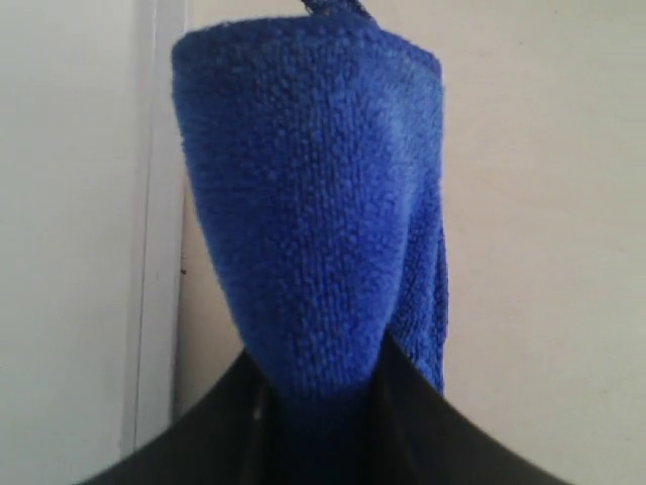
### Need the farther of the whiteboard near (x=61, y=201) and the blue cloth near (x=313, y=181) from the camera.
The whiteboard is the more distant one.

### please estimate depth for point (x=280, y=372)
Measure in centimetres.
Maybe 8.2 cm.

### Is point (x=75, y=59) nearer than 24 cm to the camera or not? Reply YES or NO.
YES.

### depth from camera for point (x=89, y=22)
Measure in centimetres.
I'd say 16.7 cm.

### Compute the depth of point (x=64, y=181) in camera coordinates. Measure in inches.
Somewhere near 6.4 in.

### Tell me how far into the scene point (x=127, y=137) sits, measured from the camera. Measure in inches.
Estimated at 6.5 in.

